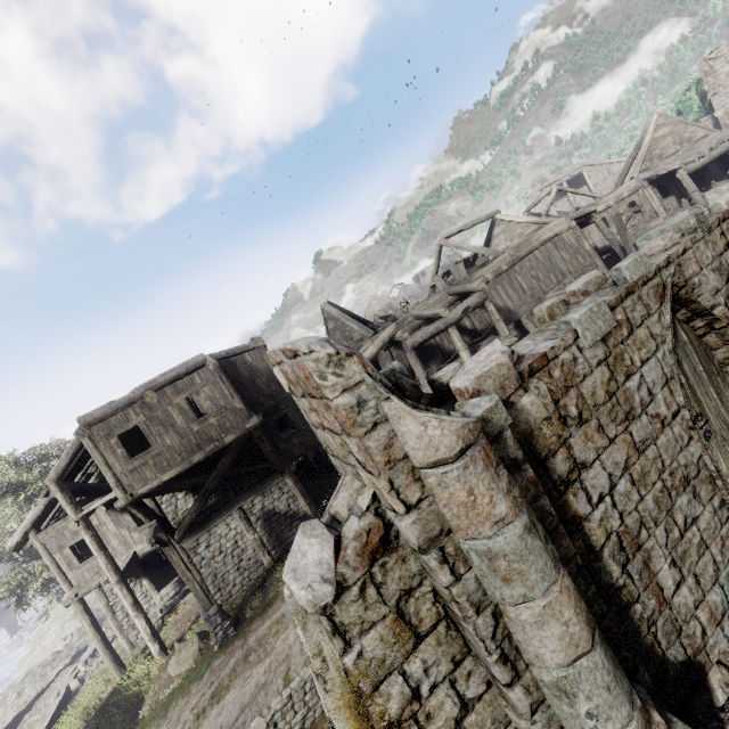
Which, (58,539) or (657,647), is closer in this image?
(657,647)

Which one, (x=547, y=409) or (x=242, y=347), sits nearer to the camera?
(x=547, y=409)

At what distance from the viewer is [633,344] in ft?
15.0

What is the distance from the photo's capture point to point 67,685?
18.7 metres

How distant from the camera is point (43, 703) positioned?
1844cm

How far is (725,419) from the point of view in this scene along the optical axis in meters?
5.59

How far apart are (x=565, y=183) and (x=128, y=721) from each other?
57382 millimetres

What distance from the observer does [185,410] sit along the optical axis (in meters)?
12.9

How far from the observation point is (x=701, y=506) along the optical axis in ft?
15.5

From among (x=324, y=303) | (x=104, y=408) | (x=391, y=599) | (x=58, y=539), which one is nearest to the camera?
(x=391, y=599)

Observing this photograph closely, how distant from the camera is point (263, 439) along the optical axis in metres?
14.3

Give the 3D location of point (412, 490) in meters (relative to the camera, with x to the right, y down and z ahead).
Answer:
(0.37, 0.97, 2.82)

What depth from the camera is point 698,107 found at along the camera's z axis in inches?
1544

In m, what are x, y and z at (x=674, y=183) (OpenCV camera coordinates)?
(20.48, -11.91, 24.05)

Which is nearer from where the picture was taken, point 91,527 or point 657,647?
point 657,647

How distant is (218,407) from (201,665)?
27.5 feet

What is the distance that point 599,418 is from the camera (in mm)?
4160

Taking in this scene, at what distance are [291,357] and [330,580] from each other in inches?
69.0

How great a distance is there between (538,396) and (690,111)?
2203 inches

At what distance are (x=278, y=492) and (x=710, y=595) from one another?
13994 mm

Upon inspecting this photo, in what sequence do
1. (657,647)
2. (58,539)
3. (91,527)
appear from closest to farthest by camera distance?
(657,647) → (91,527) → (58,539)

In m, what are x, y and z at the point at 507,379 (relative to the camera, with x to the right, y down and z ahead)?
(1.45, 0.16, 3.69)

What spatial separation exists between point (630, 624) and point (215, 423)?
12.4 metres
